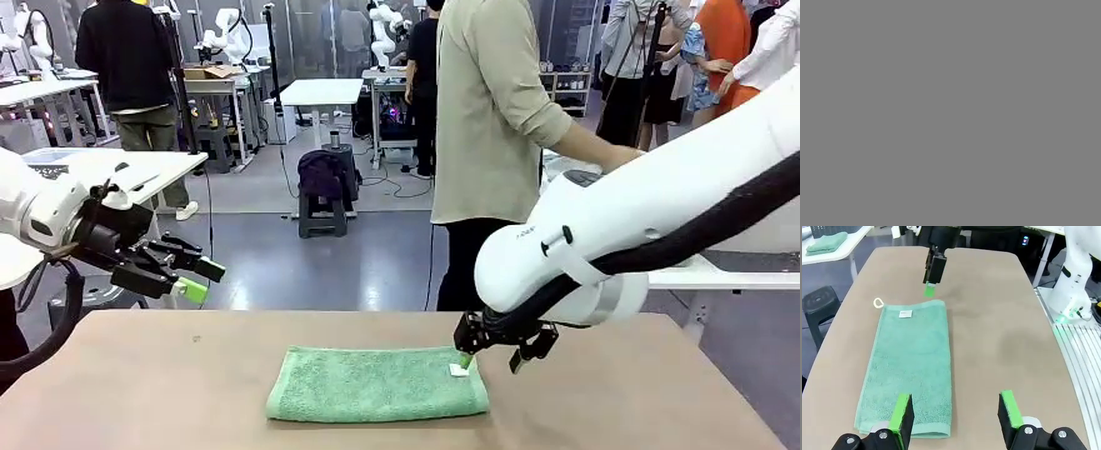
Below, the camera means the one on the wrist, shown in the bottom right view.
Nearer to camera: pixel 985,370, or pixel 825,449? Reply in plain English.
Pixel 825,449 is the nearer one.
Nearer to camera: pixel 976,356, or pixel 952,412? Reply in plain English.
Pixel 952,412 is the nearer one.
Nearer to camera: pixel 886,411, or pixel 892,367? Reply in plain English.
Pixel 886,411 is the nearer one.
